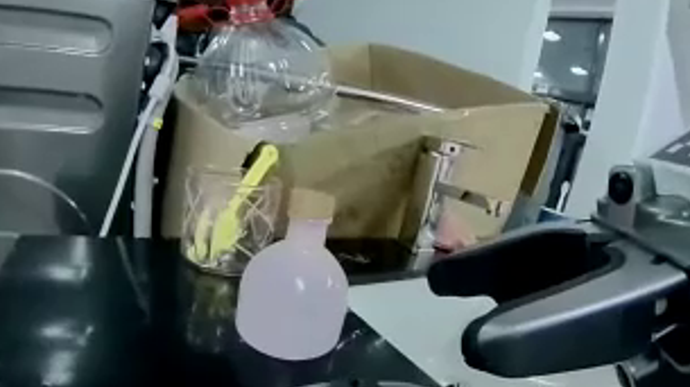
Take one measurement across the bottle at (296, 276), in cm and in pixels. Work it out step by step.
Actual span ≈ 10.8 cm
Edge pixels: (283, 360), (310, 197)
Span in pixels = √((310 - 283)² + (360 - 197)²) = 165 px
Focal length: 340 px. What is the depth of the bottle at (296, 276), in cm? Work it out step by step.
Distance = focal length · actual span / span in pixels = 340 · 10.8 / 165 = 22.3 cm
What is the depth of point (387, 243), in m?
0.521
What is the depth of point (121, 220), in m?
0.415
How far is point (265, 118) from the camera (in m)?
0.512
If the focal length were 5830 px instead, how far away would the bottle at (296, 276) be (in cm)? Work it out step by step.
Distance = focal length · actual span / span in pixels = 5830 · 10.8 / 165 = 381.6 cm
